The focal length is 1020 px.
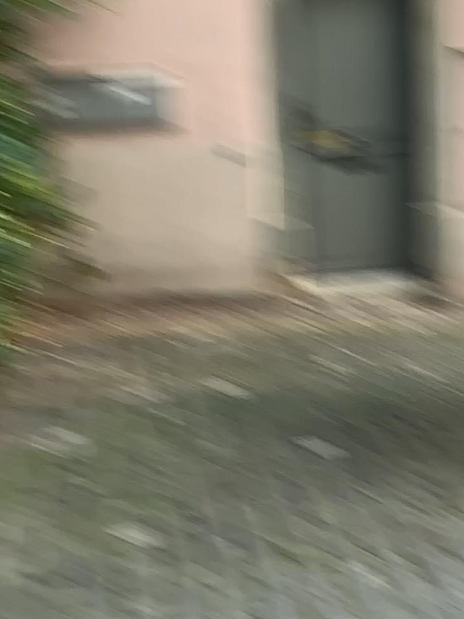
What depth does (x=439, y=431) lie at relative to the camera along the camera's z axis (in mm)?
3751

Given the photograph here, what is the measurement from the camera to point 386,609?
8.16ft

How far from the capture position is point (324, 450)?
3566 millimetres

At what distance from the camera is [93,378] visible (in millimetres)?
4427

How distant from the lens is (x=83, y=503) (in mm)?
3138

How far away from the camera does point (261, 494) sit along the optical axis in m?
3.20

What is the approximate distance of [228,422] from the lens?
3.86 meters

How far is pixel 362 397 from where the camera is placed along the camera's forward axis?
4.16 meters
